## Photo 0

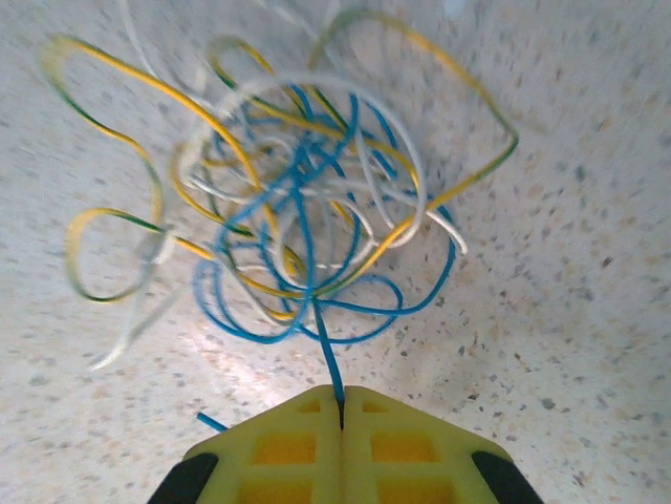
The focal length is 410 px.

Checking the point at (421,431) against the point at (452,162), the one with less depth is the point at (421,431).
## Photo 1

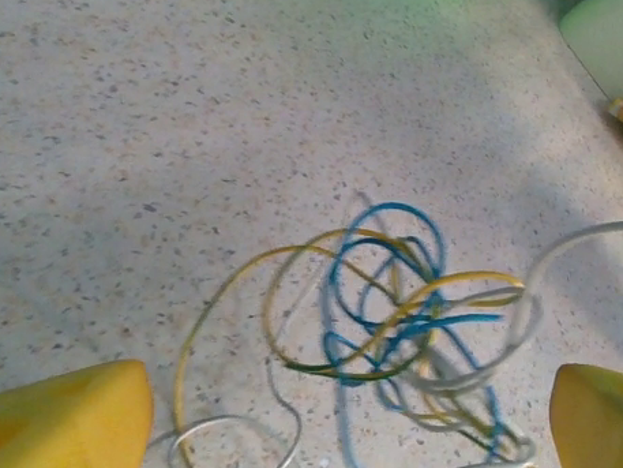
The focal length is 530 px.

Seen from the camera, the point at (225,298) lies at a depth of 227 millimetres.
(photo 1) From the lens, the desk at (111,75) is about 237 millimetres away.
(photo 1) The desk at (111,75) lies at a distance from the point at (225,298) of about 111 millimetres.
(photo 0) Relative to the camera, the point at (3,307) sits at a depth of 175 millimetres.
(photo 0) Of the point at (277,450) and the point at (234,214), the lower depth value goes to the point at (277,450).
